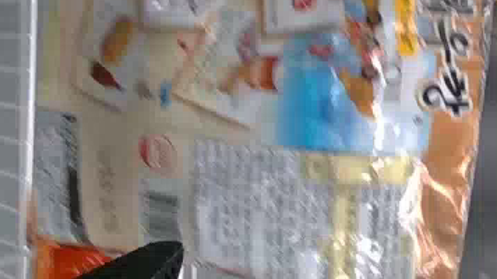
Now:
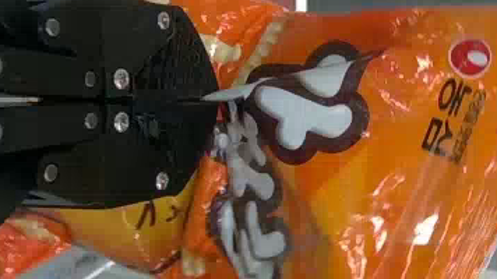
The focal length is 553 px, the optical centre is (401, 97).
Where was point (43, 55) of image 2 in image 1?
on the gripper
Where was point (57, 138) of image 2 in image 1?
on the gripper
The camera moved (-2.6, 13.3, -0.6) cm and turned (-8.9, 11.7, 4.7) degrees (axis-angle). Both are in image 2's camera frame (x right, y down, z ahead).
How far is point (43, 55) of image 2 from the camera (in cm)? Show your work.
In image 1: it moves with the camera, so can't triangulate
Depth: about 10.7 cm
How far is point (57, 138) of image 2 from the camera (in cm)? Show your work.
In image 1: it moves with the camera, so can't triangulate
Depth: about 10.8 cm
